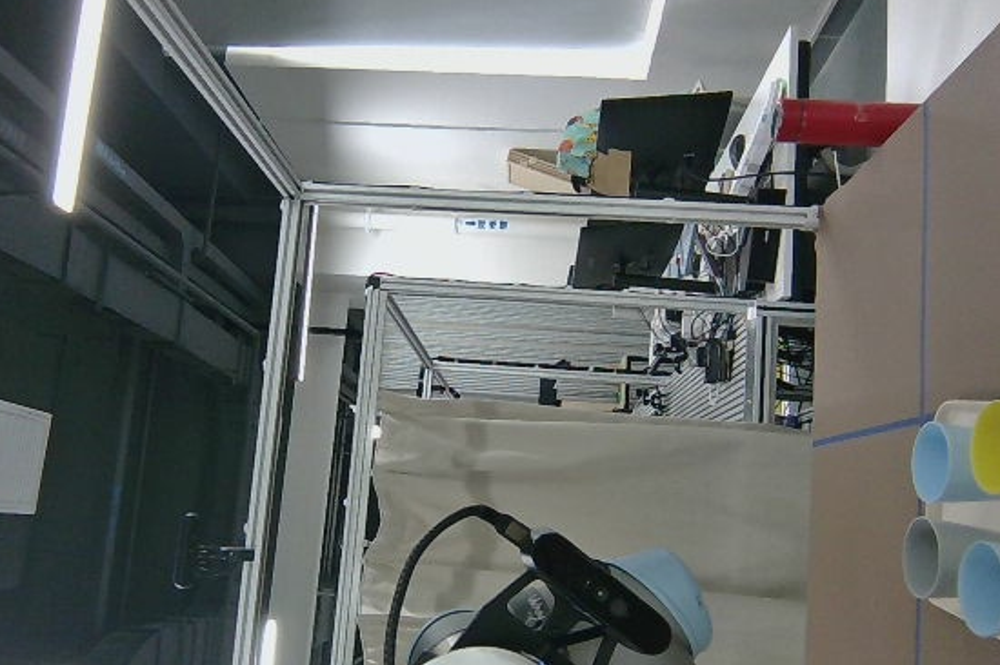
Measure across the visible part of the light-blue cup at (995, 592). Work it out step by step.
True span ≈ 7.2 cm
Edge pixels: (995, 542), (995, 635)
Apparent span = 635 − 542 = 93 px
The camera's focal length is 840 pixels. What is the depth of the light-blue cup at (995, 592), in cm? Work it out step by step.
Depth = focal length × true span ÷ apparent span = 840 × 7.2 ÷ 93 = 65.0 cm
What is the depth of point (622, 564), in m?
0.57
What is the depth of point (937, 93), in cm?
101.0
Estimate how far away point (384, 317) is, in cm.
214.6
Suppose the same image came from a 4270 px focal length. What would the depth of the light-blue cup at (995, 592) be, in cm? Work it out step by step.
Depth = focal length × true span ÷ apparent span = 4270 × 7.2 ÷ 93 = 330.6 cm
